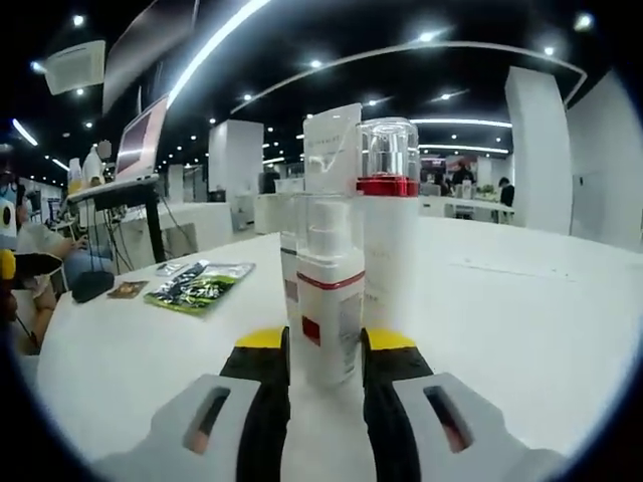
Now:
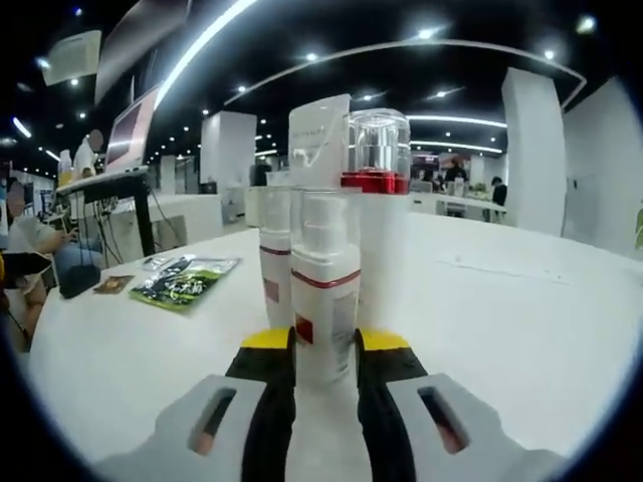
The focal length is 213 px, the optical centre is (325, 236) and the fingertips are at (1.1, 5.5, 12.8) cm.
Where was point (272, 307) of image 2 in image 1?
[293, 310]
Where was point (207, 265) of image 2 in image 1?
[221, 270]
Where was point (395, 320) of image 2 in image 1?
[406, 323]
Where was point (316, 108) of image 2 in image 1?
[330, 117]
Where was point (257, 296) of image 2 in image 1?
[276, 299]
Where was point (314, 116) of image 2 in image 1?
[328, 125]
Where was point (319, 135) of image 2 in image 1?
[334, 142]
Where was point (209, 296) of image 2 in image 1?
[225, 300]
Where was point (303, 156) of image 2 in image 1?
[320, 162]
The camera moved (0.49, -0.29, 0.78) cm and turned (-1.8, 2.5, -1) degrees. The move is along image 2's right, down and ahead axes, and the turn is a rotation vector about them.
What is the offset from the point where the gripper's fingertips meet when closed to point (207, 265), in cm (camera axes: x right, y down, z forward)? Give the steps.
Same point in image 1: (221, 270)
Lens distortion: too large to triangulate
Depth ~ 29.7 cm
Right of the camera ~ -18.7 cm
Down from the camera ~ 4.7 cm
Offset = (right, down, depth) - fingertips = (-18.7, 4.7, 29.7) - (1.1, 5.5, 12.8) = (-19.8, -0.8, 16.9) cm
Between the fingers? no
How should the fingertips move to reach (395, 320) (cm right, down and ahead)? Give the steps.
Same point in image 1: (406, 323)
Lens distortion: too large to triangulate
Depth ~ 18.7 cm
Right of the camera ~ 6.8 cm
Down from the camera ~ 8.2 cm
Offset = (right, down, depth) - fingertips = (6.8, 8.2, 18.7) - (1.1, 5.5, 12.8) = (5.7, 2.7, 5.9) cm
Between the fingers? no
